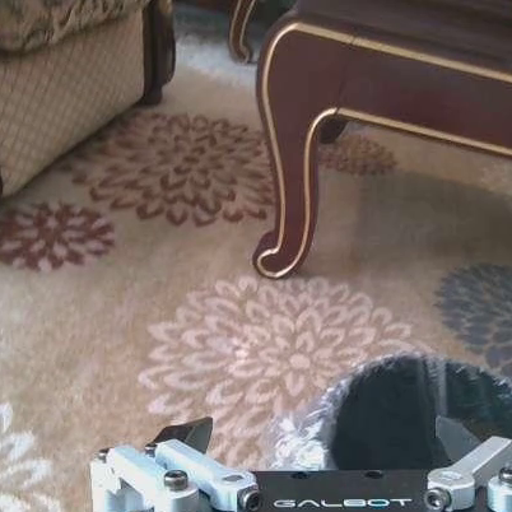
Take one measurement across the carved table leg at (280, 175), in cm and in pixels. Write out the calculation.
Physical size ≈ 40.1 cm
Edges: (262, 273), (310, 25)
Apparent size = √((310 − 262)² + (273 − 25)²) = 253 px
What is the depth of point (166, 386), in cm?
68.2
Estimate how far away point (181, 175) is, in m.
1.140
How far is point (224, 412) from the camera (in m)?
0.665
